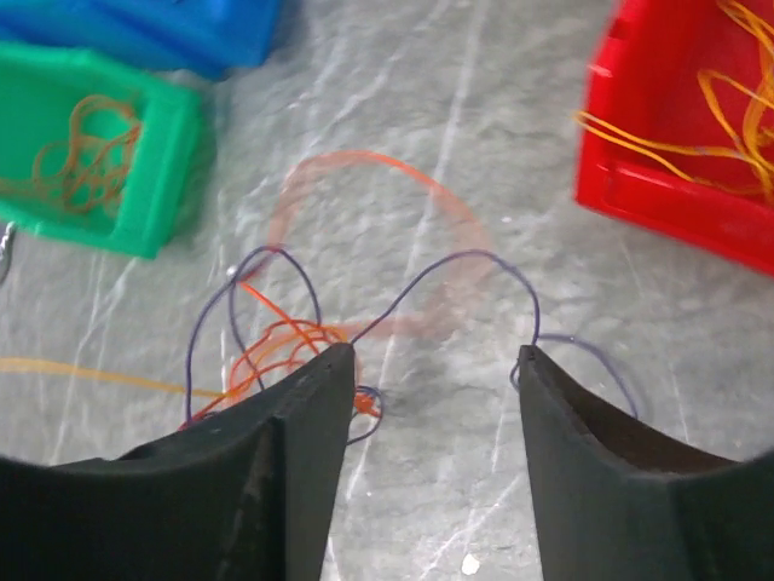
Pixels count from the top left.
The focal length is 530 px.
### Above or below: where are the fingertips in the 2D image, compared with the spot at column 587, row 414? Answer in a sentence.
The fingertips appear above the spot at column 587, row 414 in the 2D image.

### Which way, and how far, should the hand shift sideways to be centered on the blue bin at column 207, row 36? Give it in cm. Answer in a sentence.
To be in line with the blue bin at column 207, row 36, the fingertips should slide 14.5 cm left.

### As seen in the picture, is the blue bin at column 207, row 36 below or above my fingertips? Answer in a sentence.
The blue bin at column 207, row 36 appears above the fingertips in the picture.

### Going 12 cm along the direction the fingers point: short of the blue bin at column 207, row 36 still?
Yes

